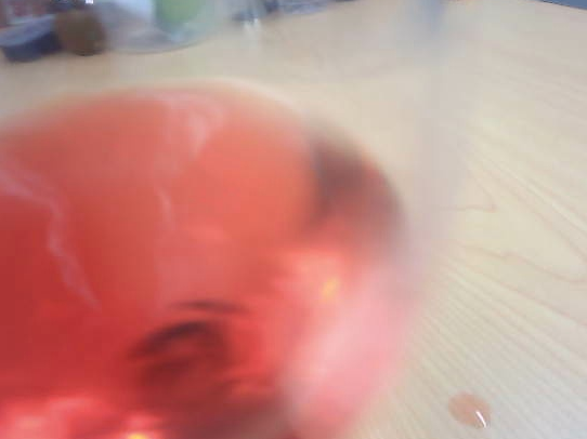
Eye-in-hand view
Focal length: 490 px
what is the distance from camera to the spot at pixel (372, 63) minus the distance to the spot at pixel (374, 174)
Depth-wise, the spot at pixel (372, 63) exceeds the spot at pixel (374, 174) by 21.3 cm.
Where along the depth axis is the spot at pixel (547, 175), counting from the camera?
The depth at the spot at pixel (547, 175) is 29.9 cm.
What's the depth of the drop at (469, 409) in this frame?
Measured from the camera, the drop at (469, 409) is 17.4 cm away.
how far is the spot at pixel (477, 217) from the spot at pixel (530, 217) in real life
In the real scene, the spot at pixel (530, 217) and the spot at pixel (477, 217) are separated by 2.7 cm, point to point.
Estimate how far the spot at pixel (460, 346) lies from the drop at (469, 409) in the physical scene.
Measured in 3D, the distance from the drop at (469, 409) to the spot at pixel (460, 346) is 3.0 cm.
